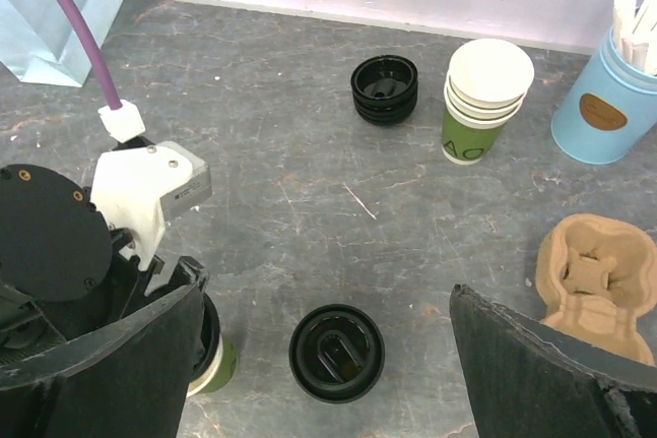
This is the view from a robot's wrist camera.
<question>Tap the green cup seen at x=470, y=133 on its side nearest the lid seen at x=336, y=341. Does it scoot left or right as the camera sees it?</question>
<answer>right</answer>
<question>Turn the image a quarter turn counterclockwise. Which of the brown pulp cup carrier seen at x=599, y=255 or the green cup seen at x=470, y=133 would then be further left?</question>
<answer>the green cup</answer>
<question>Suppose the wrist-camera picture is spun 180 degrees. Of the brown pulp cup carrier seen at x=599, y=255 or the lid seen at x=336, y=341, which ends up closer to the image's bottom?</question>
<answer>the brown pulp cup carrier</answer>
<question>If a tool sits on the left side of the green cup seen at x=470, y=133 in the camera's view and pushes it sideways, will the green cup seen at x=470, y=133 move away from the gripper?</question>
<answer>yes</answer>
